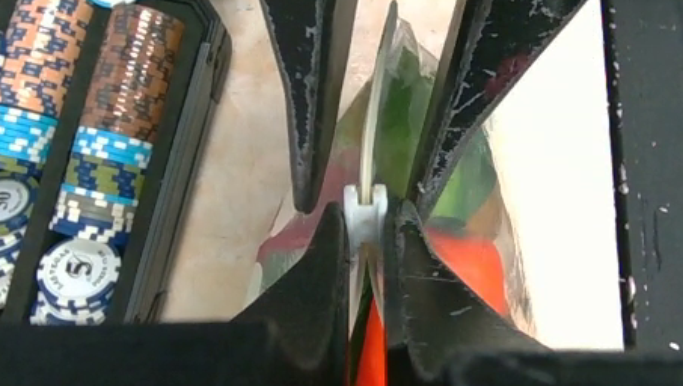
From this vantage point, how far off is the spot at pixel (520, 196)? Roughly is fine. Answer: 39 cm
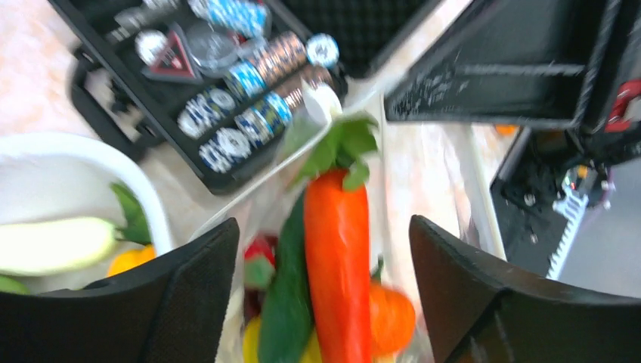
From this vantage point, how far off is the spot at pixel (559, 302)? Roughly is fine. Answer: 5 cm
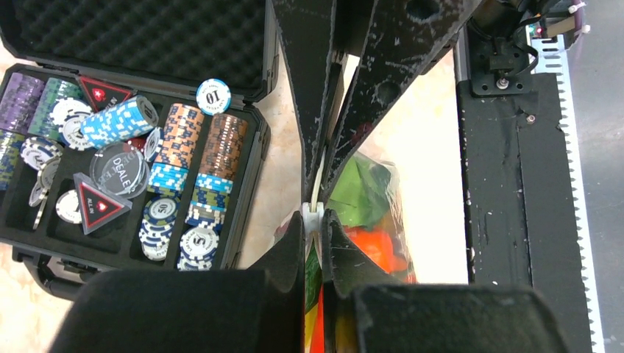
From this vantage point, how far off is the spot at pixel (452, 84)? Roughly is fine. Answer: 40 cm
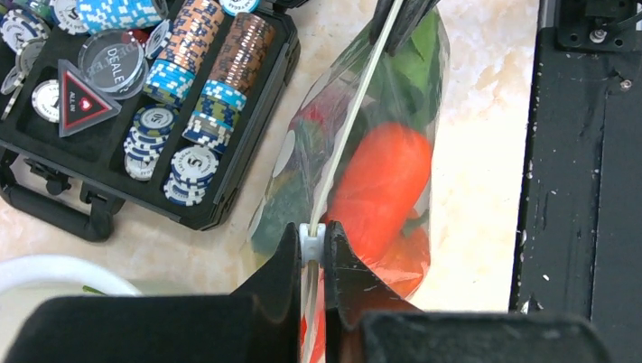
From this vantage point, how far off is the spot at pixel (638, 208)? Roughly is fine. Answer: 35 cm
